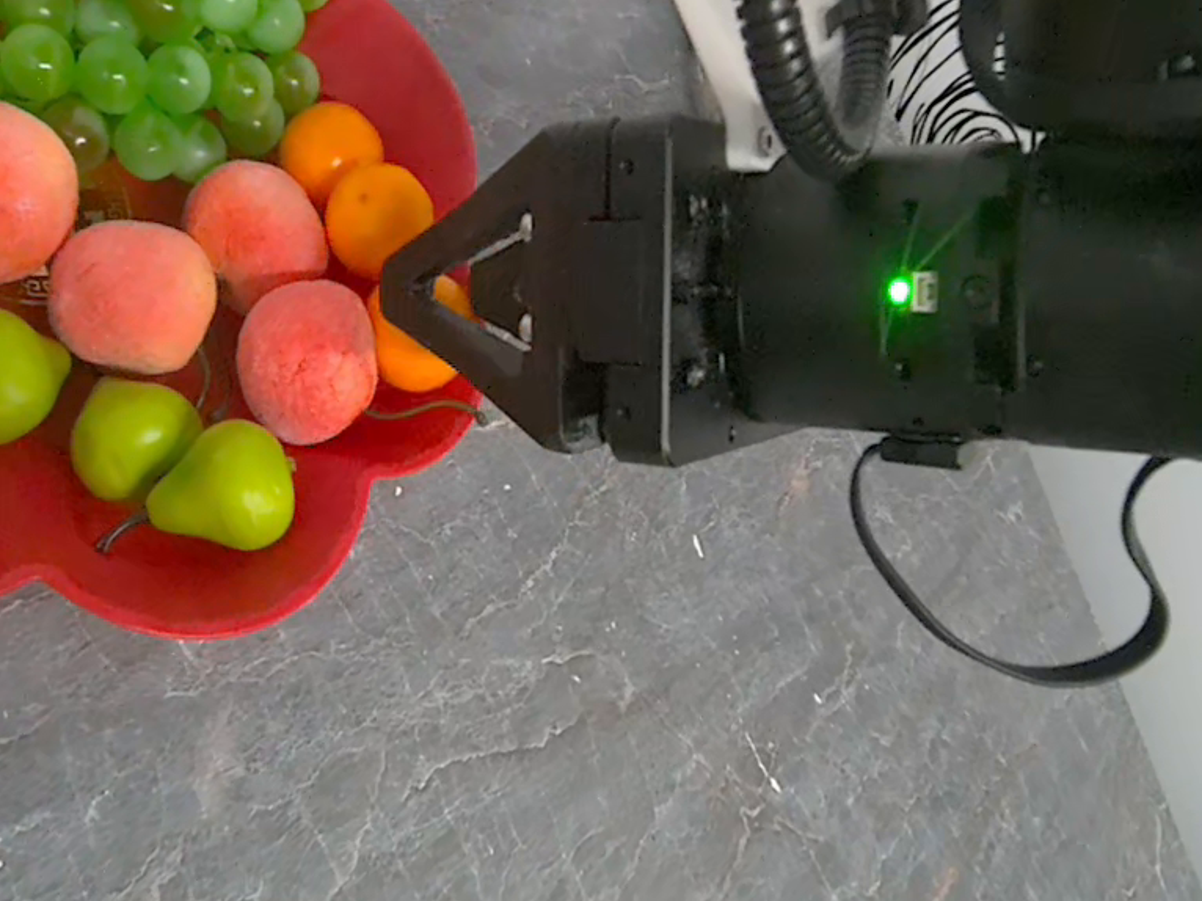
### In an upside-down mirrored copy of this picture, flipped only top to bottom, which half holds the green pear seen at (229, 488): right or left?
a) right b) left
b)

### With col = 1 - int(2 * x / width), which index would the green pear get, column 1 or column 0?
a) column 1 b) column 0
a)

